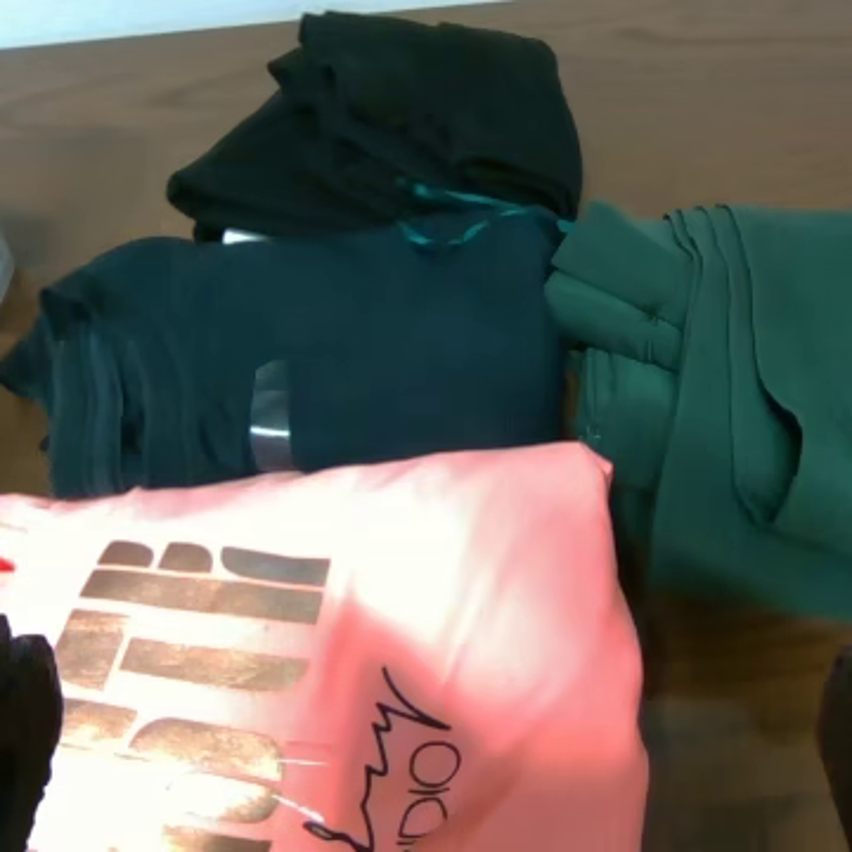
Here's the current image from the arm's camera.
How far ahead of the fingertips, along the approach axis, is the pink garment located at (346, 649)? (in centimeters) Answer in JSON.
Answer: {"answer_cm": 5.5}
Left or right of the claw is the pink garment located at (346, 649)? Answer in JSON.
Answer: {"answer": "left"}
